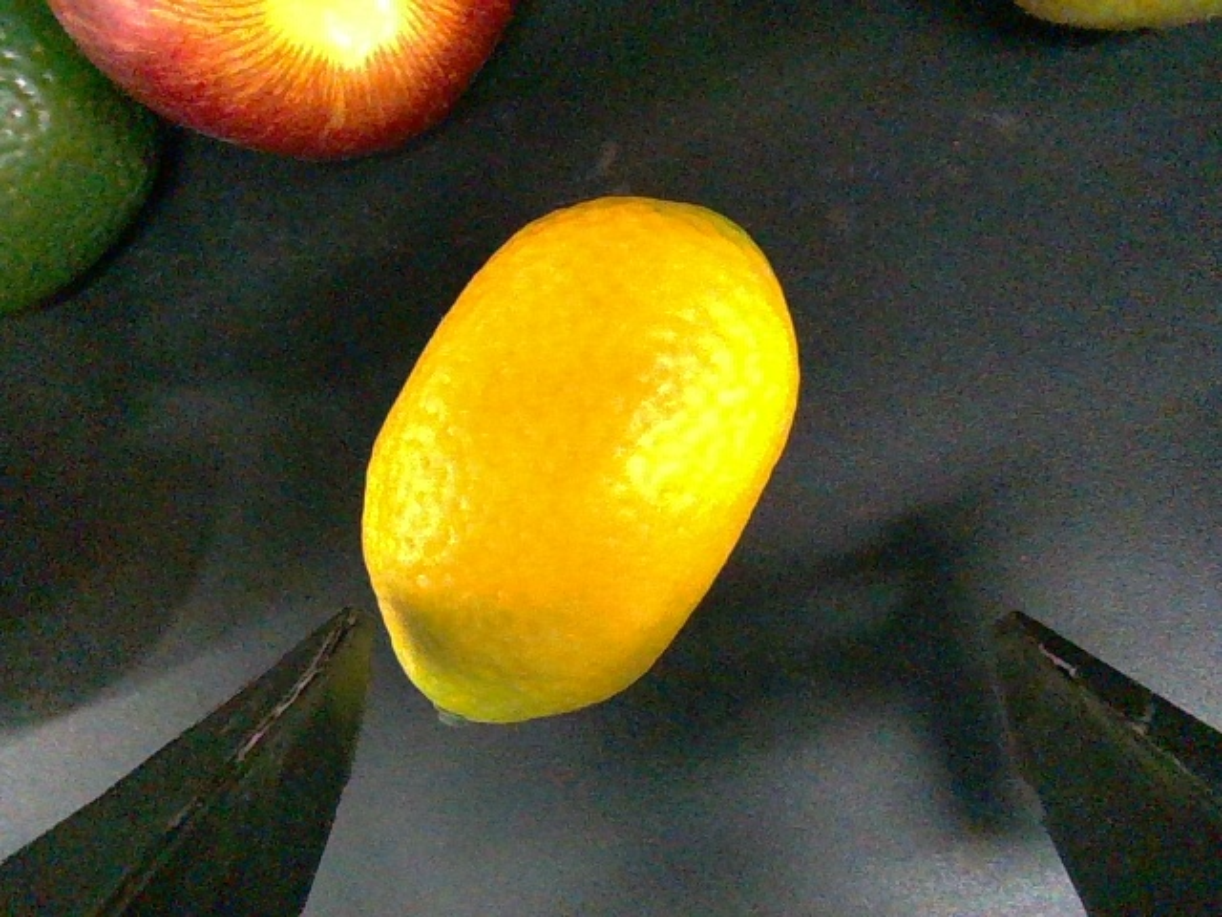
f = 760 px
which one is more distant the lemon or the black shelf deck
The black shelf deck
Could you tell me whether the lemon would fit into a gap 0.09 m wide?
Yes
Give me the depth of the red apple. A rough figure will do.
About 0.11 m
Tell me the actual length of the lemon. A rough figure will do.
About 0.08 m
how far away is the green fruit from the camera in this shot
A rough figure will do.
About 0.13 m
